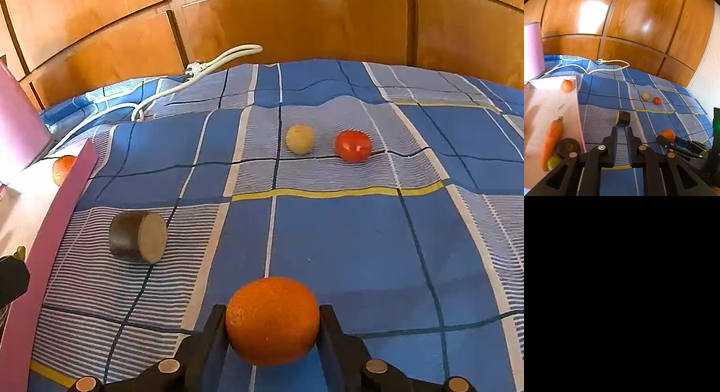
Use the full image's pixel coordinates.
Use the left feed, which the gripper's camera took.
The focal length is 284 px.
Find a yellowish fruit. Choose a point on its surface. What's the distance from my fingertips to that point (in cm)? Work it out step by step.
Where the fingertips would meet: at (273, 314), depth ≈ 12.9 cm
Yellowish fruit: at (299, 138), depth ≈ 22.8 cm
Ahead = object depth − fingertip depth = 22.8 − 12.9 = 9.9 cm
Right of the fingertips ≈ 2.3 cm
Down from the fingertips ≈ -11.9 cm
Total distance = √(ahead² + right² + down²) = √(9.9² + 2.3² + (-11.9)²) = 15.6 cm
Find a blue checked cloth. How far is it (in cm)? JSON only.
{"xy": [484, 237], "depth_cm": 14.6}
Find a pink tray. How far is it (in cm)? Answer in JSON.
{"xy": [42, 265], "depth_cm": 17.2}
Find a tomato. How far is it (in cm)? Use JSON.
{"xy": [353, 145], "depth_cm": 20.9}
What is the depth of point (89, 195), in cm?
24.6
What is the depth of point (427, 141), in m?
0.22
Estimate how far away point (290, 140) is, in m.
0.23
